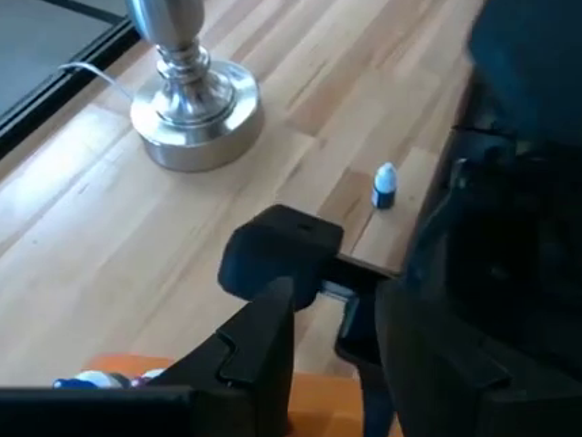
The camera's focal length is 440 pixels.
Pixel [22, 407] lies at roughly 3.4 centimeters from the camera.
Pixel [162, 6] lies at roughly 33.6 centimeters from the camera.
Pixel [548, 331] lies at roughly 12.0 centimeters from the camera.
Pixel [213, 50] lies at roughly 53.9 centimeters from the camera.
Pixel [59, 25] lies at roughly 245.2 centimeters from the camera.
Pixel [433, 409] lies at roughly 7.2 centimeters from the camera.
